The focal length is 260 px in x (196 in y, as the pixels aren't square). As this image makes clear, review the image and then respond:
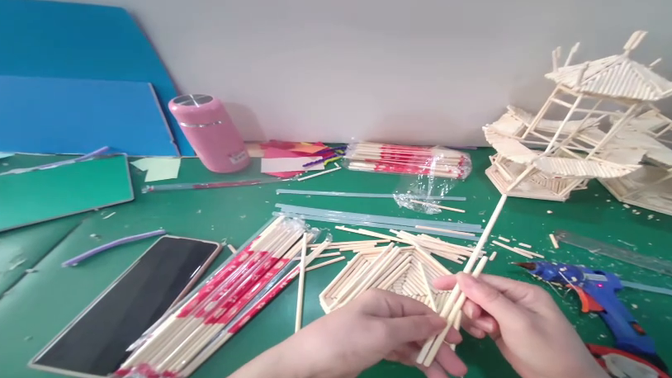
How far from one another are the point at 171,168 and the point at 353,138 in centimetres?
31.7

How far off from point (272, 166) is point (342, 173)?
0.12m

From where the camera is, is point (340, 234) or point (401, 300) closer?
point (401, 300)

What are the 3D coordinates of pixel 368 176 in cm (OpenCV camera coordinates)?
(5.5, -2.7, 42.7)

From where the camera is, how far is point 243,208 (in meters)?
0.39

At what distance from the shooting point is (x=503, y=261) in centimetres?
30.4

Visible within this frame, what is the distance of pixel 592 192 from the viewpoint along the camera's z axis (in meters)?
0.41

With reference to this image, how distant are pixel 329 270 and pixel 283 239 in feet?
0.25

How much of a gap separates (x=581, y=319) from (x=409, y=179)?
0.31 meters

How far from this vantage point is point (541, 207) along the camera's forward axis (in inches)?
15.08

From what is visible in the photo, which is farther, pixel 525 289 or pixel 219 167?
pixel 219 167

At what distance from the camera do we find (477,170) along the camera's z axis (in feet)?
1.51

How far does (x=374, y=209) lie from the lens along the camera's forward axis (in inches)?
15.02

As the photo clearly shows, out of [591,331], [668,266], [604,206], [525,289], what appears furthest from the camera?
[604,206]

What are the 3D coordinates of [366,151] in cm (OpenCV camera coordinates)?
(5.8, -9.1, 47.2)

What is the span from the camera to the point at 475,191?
41.3cm

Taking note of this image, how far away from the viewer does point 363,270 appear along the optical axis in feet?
0.95

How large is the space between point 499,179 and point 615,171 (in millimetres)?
156

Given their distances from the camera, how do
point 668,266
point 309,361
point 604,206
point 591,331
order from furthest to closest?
point 604,206 → point 668,266 → point 591,331 → point 309,361

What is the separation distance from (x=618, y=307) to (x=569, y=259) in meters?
0.08

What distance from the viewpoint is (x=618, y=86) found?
0.831 ft

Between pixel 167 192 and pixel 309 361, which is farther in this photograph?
pixel 167 192

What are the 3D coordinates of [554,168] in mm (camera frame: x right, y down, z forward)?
(290, -37, 308)
